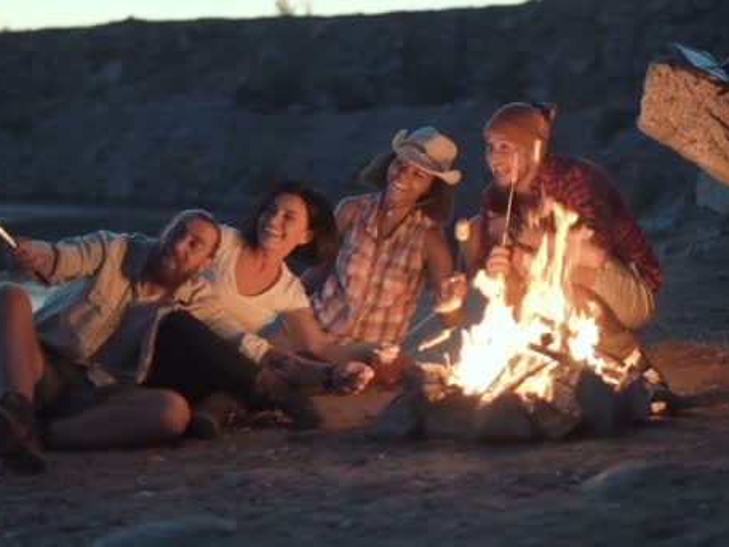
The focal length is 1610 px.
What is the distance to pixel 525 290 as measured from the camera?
7098mm

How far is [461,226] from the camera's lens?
7.11m

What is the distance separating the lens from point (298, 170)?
123ft

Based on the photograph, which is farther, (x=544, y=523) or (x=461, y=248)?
(x=461, y=248)

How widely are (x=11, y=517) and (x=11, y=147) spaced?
138 feet

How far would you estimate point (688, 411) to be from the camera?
6.59 meters

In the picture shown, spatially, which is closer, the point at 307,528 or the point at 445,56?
the point at 307,528

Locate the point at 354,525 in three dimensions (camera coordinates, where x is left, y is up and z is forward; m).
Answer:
(0.03, -0.73, 4.68)

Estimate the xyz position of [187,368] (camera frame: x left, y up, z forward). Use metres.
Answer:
(0.72, -0.39, 6.53)

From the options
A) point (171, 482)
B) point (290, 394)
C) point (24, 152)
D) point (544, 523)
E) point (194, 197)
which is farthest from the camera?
point (24, 152)

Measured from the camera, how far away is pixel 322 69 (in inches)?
1888

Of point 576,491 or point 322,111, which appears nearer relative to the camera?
point 576,491

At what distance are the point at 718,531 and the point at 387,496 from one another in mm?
1230

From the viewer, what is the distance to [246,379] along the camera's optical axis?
6.60 m

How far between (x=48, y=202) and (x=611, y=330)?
30293 millimetres

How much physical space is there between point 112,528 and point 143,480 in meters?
0.73

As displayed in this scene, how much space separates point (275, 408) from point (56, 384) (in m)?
1.00

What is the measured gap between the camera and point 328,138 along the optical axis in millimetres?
39272

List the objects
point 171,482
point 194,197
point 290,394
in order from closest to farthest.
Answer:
point 171,482
point 290,394
point 194,197

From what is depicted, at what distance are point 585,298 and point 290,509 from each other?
8.24ft

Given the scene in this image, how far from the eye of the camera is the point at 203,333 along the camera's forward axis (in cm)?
644

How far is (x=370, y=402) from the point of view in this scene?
7.45 meters

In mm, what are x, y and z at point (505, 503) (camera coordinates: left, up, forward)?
(-425, -689, 4832)
